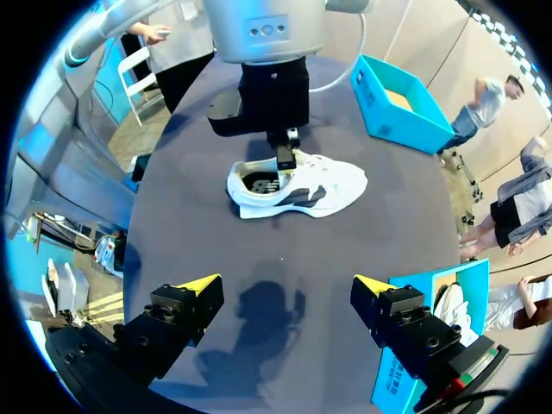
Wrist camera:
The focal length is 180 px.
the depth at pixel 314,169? 0.317 m.
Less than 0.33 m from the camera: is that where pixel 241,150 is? No.
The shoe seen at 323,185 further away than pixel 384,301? Yes.
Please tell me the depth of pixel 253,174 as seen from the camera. 0.334 m.
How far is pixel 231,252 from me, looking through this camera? 0.346 m.
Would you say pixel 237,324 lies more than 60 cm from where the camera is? No.
